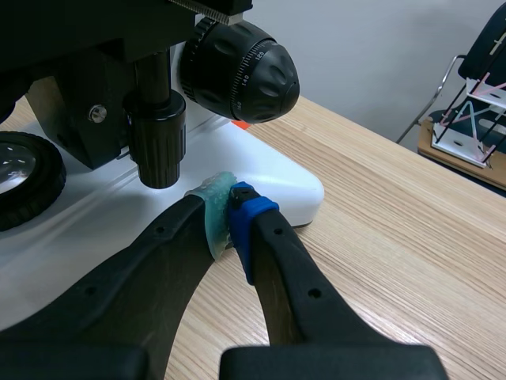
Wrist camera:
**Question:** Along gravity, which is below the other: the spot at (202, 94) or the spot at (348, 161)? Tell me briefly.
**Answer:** The spot at (348, 161) is lower.

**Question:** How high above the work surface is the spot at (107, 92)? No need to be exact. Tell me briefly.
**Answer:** Its height is 118 mm.

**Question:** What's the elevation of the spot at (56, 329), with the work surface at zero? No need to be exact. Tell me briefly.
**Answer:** Its height is 147 mm.

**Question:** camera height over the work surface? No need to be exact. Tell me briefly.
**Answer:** The camera is at 210 mm.

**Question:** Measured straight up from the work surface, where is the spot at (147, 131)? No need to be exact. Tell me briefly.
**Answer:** Its height is 123 mm.

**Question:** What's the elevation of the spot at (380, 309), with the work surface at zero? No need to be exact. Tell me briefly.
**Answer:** Its height is 0 mm.

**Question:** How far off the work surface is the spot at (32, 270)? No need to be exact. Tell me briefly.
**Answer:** It's 54 mm up.

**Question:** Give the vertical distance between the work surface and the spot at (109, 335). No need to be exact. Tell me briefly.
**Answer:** Its height is 140 mm.

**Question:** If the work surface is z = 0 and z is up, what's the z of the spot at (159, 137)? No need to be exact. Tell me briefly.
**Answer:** Its height is 121 mm.

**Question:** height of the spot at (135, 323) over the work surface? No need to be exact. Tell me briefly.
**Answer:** Its height is 133 mm.

